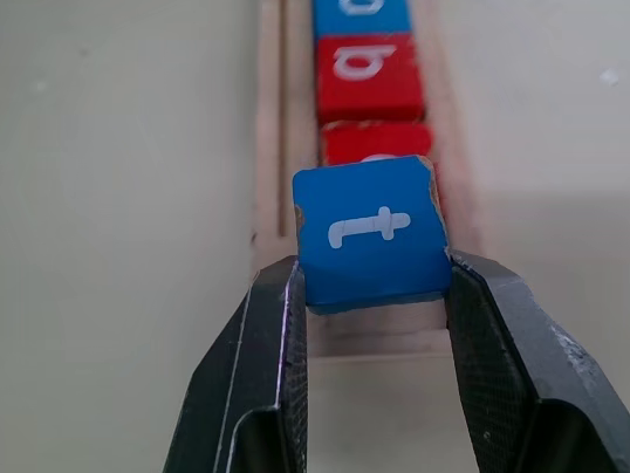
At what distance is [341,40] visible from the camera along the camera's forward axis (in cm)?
14.3

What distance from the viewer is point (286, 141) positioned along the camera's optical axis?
0.137 metres

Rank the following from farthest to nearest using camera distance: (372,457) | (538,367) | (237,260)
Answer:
(237,260)
(372,457)
(538,367)

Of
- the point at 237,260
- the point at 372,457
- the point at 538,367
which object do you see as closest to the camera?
the point at 538,367

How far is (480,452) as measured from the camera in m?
0.073

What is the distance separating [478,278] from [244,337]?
0.135ft

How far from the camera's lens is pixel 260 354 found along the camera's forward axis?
6.5 cm

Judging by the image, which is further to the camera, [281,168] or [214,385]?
[281,168]

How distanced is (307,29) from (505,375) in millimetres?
131

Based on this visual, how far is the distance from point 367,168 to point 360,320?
36 mm

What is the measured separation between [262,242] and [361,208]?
1.40 inches

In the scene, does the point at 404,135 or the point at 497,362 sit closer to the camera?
the point at 497,362

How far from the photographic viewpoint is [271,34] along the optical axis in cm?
15.5

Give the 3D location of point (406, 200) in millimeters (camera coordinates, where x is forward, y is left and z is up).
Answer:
(99, -20, 8)

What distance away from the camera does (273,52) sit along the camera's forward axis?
0.498ft

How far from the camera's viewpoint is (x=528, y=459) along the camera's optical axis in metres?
0.059

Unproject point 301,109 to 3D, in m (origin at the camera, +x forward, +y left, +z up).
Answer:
(0.142, 0.004, 0.039)

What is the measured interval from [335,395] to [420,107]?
0.081 m

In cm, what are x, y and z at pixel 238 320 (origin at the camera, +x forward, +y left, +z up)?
(7.2, 1.2, -1.3)

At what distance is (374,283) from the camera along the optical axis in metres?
0.092

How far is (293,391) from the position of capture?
6.5 centimetres
